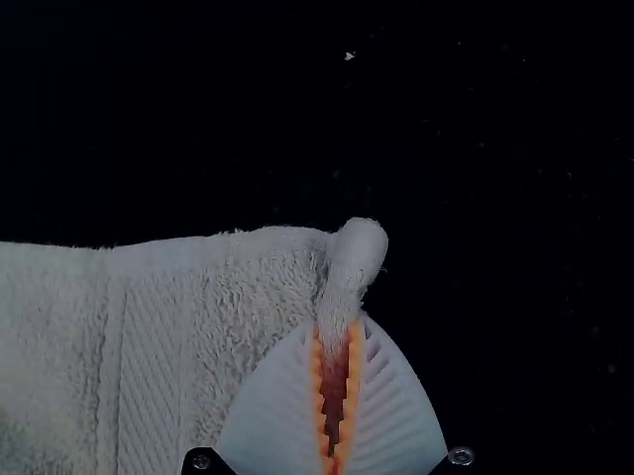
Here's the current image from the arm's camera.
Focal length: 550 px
Q: How far does the camera sit from the surface at (94,438) (millimetres)?
A: 124
Q: So how far away from us is the surface at (51,425) in this picture (millimetres)?
A: 126
Q: What's the depth to the surface at (96,303) (millimetres)?
A: 135
